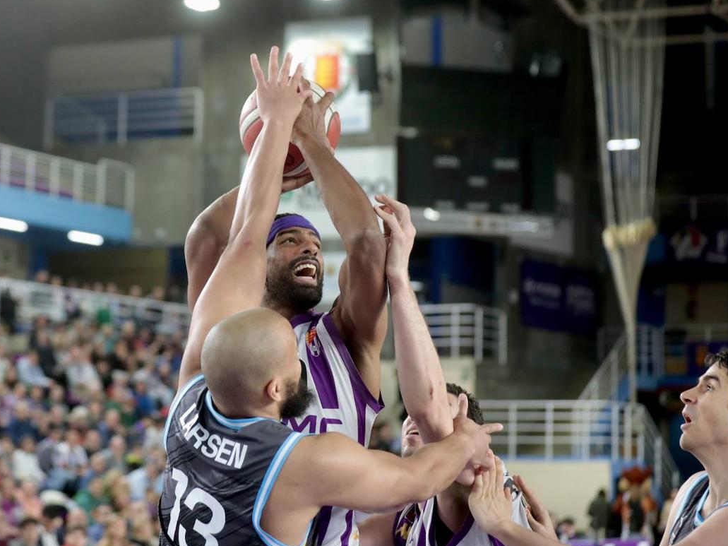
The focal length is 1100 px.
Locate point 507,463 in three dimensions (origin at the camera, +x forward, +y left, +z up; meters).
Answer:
(18.51, -2.41, -3.20)

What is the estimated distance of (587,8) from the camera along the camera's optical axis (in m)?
20.3

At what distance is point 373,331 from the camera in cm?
365

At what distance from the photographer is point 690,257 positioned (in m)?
25.6

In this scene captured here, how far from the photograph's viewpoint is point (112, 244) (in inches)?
967

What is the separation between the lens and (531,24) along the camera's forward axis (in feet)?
76.4

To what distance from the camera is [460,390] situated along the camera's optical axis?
13.1 feet

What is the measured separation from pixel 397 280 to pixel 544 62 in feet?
64.8

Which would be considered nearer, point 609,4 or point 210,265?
point 210,265

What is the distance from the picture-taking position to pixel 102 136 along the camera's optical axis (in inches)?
985

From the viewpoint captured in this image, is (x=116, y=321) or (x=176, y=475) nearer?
(x=176, y=475)

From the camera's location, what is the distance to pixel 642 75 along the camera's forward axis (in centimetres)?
2143

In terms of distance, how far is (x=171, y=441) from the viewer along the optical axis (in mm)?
3174

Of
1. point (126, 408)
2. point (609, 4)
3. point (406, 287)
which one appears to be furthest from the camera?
point (609, 4)

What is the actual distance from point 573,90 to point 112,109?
420 inches

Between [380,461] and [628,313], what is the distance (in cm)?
1793

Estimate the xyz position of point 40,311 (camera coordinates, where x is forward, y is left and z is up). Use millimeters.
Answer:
(19542, 5766, -692)

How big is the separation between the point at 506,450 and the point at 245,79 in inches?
356

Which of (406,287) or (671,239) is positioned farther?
(671,239)

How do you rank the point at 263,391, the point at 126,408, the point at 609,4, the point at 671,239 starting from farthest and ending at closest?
the point at 671,239, the point at 609,4, the point at 126,408, the point at 263,391

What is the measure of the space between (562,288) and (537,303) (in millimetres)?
1033

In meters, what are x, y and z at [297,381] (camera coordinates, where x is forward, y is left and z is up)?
(3.09, 0.19, -0.30)

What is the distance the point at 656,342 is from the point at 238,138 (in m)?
11.3
